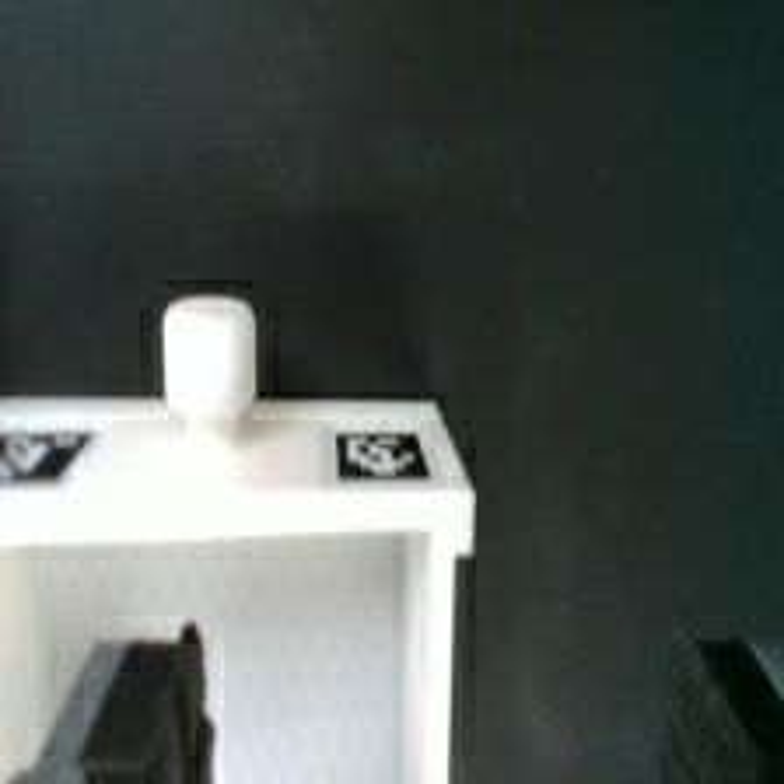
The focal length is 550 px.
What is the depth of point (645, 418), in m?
0.165
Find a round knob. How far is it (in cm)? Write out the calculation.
Position in the image: (208, 341)
Endpoints: (166, 367), (253, 367)
Size in pixels = 253 − 166 = 87 px
Real size ≈ 1.8 cm
Distance = focal length × real size ÷ size in pixels = 550 × 1.8 ÷ 87 = 11.4 cm
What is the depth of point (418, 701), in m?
0.136
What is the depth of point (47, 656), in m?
0.151
